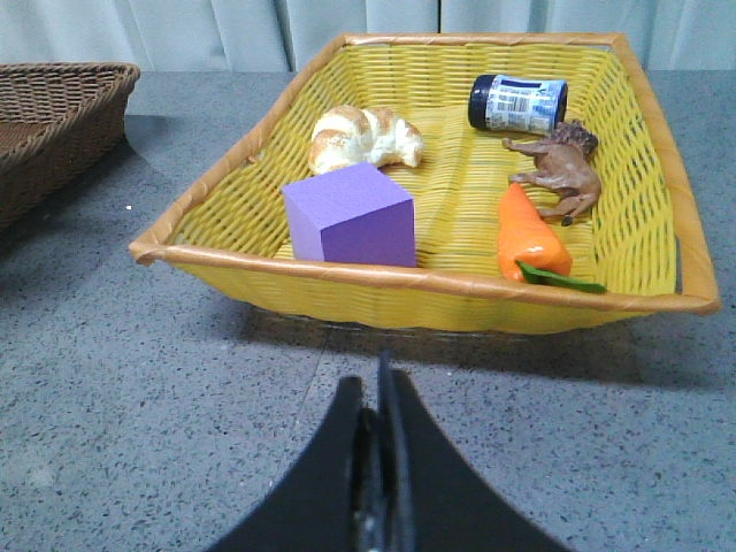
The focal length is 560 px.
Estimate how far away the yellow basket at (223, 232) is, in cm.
33.6
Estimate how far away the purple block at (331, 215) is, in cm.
34.4
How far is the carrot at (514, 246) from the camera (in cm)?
33.6
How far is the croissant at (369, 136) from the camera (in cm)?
48.1
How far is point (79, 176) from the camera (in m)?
0.542
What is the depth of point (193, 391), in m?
0.320
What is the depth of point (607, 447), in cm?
27.4
